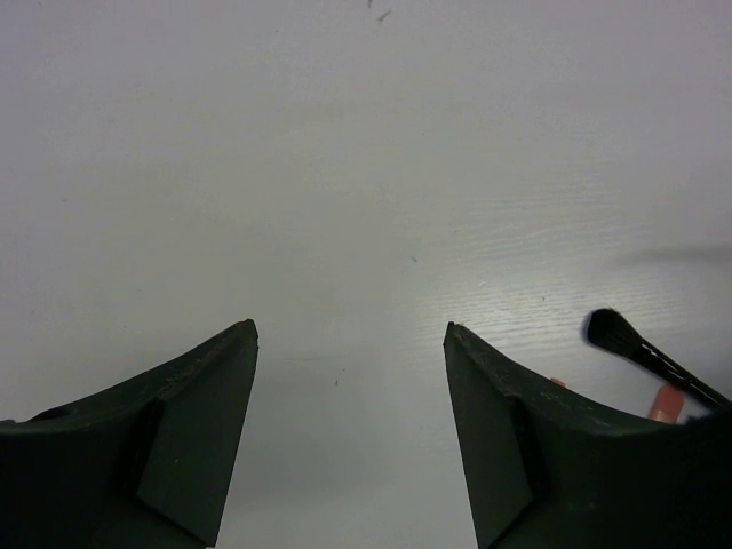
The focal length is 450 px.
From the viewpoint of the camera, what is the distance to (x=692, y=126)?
30.8 centimetres

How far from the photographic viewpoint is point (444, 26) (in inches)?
12.62

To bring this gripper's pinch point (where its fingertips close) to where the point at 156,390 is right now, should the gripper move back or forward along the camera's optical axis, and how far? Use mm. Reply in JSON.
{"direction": "back", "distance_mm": 62}

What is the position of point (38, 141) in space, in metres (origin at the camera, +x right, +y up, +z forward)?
(-0.231, 0.093, 0.309)

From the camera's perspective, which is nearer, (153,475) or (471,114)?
(153,475)

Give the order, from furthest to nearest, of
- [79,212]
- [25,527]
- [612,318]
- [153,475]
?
[79,212] → [612,318] → [153,475] → [25,527]

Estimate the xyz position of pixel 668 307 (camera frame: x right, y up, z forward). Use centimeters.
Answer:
(19.4, -2.1, 28.9)

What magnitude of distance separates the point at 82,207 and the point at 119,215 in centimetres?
2.6

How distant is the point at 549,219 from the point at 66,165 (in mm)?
331

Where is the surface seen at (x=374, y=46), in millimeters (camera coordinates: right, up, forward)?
(3, 163, 318)

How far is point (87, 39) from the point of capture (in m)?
0.320

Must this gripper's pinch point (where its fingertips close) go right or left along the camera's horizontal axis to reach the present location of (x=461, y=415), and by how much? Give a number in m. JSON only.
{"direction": "right", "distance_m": 0.033}

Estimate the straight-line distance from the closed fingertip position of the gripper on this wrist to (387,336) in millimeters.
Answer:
141

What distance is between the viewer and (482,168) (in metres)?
0.304

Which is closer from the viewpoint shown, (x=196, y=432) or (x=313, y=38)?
(x=196, y=432)

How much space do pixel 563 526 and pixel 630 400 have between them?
0.844 feet

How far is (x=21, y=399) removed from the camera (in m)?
0.282

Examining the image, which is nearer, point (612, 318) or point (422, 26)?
point (612, 318)

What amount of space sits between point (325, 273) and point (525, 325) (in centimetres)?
13.3

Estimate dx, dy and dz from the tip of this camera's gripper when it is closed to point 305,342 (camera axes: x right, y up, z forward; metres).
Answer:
(-0.034, -0.025, 0.138)

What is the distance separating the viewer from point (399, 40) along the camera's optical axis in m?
0.319

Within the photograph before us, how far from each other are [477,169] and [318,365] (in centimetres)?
16.8

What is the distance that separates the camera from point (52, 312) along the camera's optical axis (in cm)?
29.1

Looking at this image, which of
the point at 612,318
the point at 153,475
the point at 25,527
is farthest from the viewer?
the point at 612,318

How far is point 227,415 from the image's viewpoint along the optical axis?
0.393 ft

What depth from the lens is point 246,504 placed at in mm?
272

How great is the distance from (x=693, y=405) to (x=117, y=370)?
0.366m
